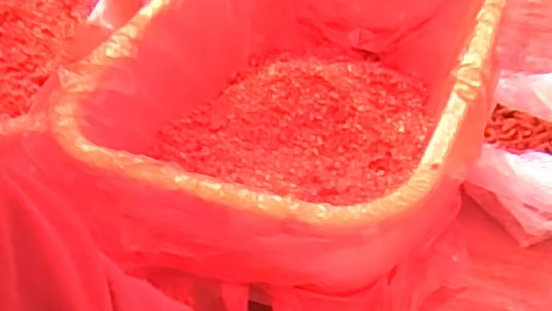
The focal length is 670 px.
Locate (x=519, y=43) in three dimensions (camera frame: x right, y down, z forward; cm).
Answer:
(28.6, -13.3, 75.1)

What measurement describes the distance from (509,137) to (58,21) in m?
0.52

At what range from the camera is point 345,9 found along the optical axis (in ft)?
2.52

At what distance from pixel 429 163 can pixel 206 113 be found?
28.7 centimetres

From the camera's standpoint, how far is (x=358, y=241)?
445 millimetres

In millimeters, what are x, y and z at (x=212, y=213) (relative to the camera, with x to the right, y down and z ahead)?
(-41, 40, 470)

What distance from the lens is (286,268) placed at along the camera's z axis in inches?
19.69

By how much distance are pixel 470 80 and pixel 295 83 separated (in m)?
0.19

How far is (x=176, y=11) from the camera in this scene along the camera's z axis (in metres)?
0.66

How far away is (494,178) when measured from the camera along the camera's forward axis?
0.54 meters

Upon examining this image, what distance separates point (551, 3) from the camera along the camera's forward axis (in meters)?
0.81

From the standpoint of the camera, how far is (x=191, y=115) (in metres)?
0.68

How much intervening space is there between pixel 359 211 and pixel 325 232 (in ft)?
0.09

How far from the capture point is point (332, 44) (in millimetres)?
764

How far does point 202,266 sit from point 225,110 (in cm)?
19.5

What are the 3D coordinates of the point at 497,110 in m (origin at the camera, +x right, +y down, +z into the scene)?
(0.219, -0.044, 0.634)

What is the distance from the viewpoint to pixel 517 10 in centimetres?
80.6
